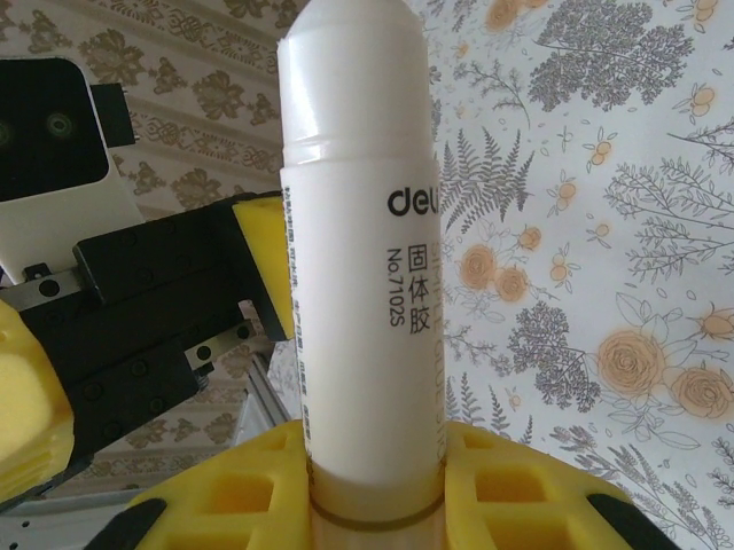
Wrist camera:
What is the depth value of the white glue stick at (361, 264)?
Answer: The depth is 0.062m.
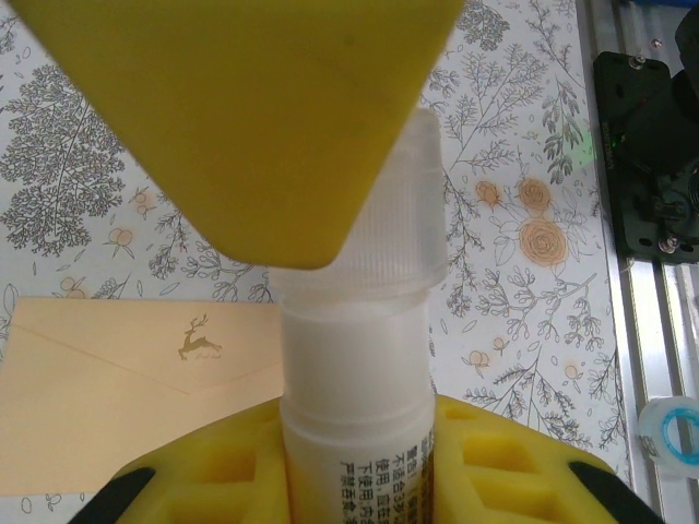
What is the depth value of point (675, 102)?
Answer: The depth is 0.307m.
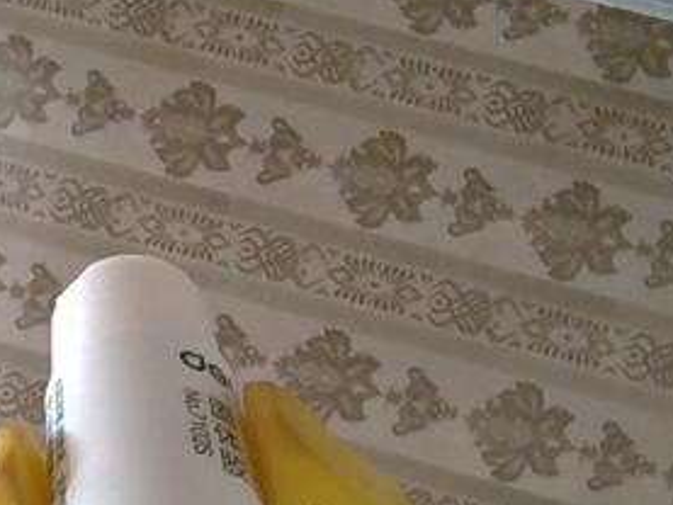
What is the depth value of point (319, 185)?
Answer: The depth is 0.672m.
